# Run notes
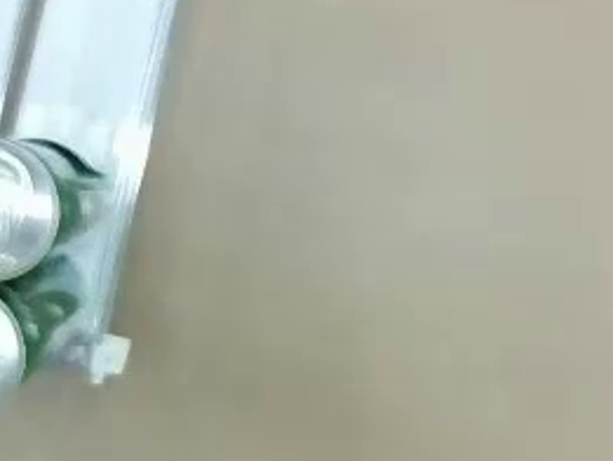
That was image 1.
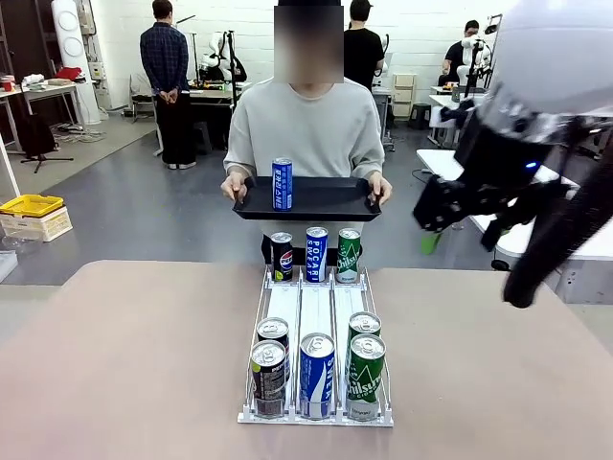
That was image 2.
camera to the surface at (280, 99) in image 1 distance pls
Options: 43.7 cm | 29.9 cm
43.7 cm

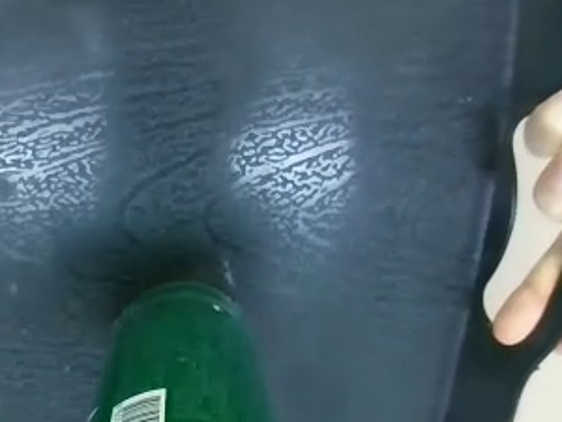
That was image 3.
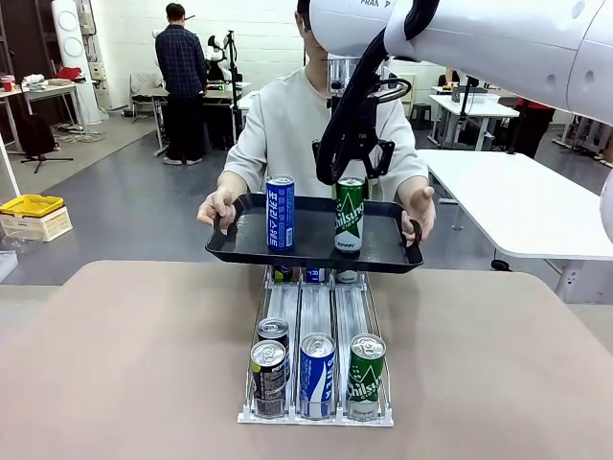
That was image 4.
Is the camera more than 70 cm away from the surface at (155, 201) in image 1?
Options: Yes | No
No

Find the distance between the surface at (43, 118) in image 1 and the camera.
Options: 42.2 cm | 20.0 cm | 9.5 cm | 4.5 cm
42.2 cm

